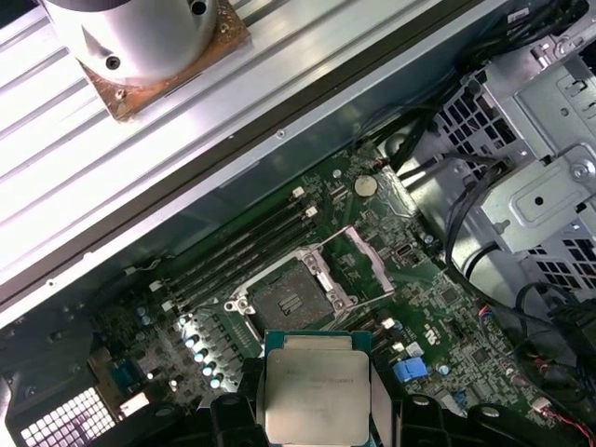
far object the point at <33, 33> vs the point at <546, 182> - the point at <33, 33>
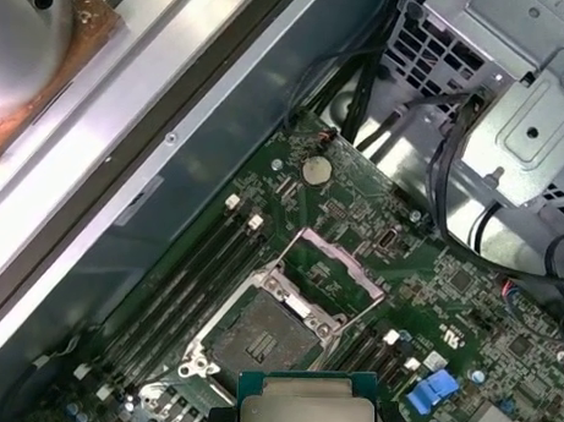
far object the point at <116, 246> vs the point at <152, 378> - the point at <152, 378>
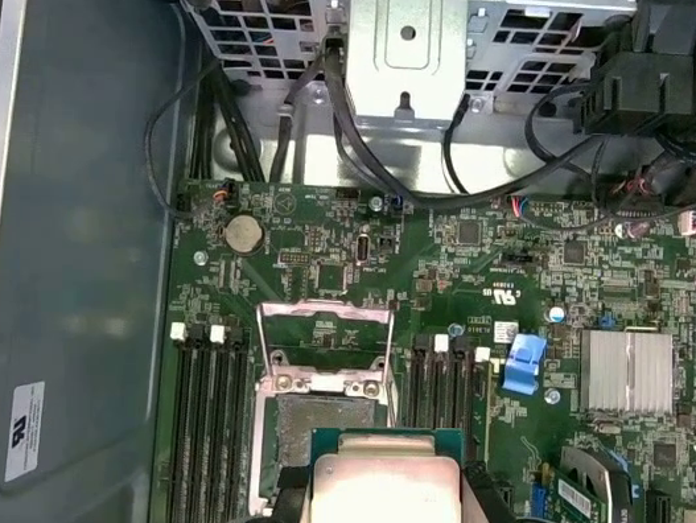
far object the point at <585, 451> vs the point at <402, 456> - the point at <585, 451>
